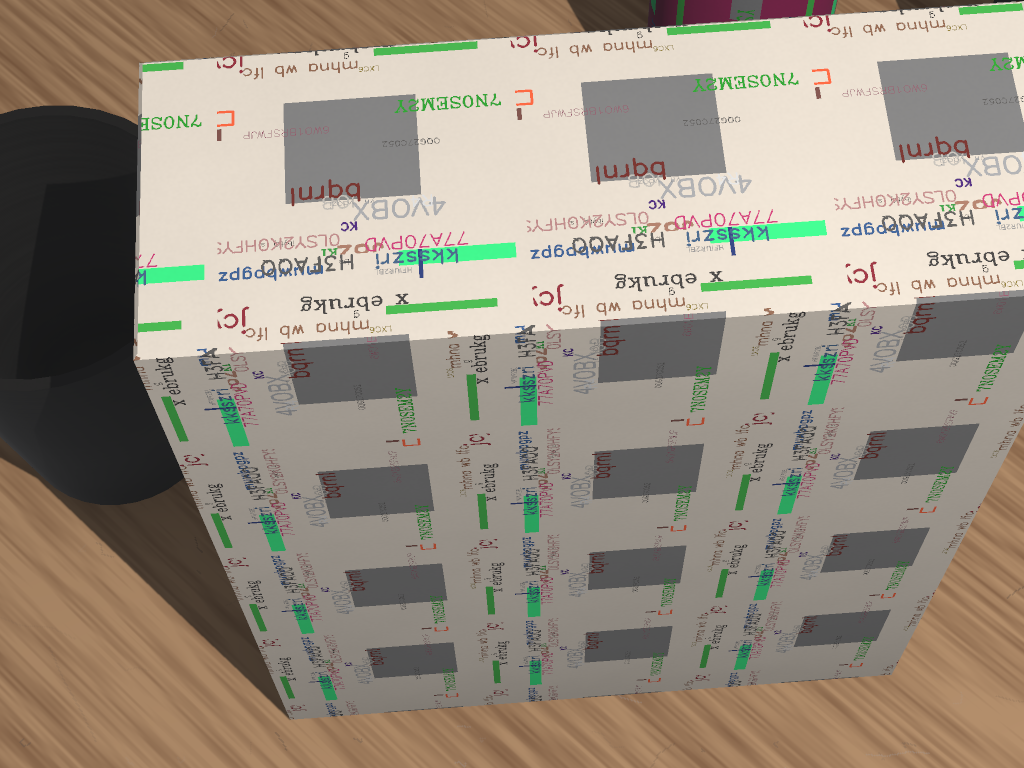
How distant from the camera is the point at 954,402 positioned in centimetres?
35.3

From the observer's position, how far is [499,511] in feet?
1.261

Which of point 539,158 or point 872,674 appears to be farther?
point 872,674

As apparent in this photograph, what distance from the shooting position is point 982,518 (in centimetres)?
52.5

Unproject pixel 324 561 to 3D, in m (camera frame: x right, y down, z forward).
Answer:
(-0.040, 0.038, 0.402)

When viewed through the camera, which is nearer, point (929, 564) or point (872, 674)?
point (929, 564)

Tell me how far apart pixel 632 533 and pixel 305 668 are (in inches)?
4.22

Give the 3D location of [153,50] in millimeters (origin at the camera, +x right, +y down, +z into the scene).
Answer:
(-114, -106, 601)

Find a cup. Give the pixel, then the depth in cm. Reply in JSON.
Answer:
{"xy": [74, 307], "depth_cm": 53.7}

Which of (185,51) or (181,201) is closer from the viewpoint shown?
(181,201)

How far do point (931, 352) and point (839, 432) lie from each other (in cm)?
3.4

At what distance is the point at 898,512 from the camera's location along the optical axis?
40.0cm

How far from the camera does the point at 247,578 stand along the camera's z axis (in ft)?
1.338

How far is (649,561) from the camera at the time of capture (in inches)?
16.38

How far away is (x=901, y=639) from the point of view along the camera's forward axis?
1.569ft

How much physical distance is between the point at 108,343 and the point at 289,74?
0.753ft

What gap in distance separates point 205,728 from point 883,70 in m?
0.267

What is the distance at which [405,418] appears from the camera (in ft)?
1.122
